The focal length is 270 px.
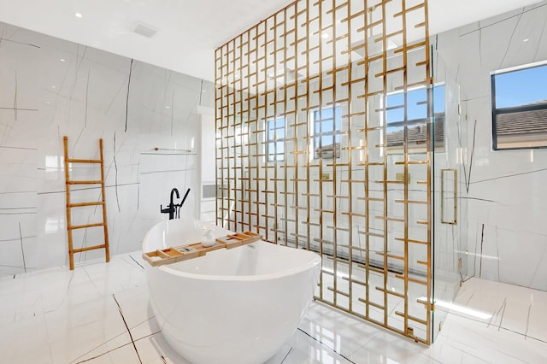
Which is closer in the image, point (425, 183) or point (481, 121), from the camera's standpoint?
point (425, 183)

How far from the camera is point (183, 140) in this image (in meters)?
4.35

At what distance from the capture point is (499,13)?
8.74ft

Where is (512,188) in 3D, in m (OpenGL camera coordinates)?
(2.37, -0.06, -2.66)

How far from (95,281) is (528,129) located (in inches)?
182

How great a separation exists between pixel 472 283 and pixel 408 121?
2050mm

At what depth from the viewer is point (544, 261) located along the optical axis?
2514mm

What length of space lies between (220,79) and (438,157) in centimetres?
300

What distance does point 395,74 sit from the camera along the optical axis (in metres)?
2.25

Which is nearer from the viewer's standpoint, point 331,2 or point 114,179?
point 331,2

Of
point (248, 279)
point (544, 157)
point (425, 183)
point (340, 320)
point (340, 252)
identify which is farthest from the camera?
point (340, 252)

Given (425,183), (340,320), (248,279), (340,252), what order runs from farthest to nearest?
(340,252) > (340,320) > (425,183) > (248,279)

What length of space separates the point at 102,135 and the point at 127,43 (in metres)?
1.22

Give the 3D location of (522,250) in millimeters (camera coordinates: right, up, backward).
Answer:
(2432, -672, -2623)

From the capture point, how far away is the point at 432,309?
1747mm

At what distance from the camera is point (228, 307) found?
130 cm

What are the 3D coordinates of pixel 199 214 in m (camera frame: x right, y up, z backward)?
(-1.24, -0.54, -4.52)

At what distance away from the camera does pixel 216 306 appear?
4.28 ft

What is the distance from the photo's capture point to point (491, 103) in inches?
109

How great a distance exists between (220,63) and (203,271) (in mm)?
2477

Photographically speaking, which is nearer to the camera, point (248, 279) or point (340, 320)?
point (248, 279)

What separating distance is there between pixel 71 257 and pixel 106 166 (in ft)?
3.94

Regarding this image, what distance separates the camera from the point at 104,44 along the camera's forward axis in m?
3.26
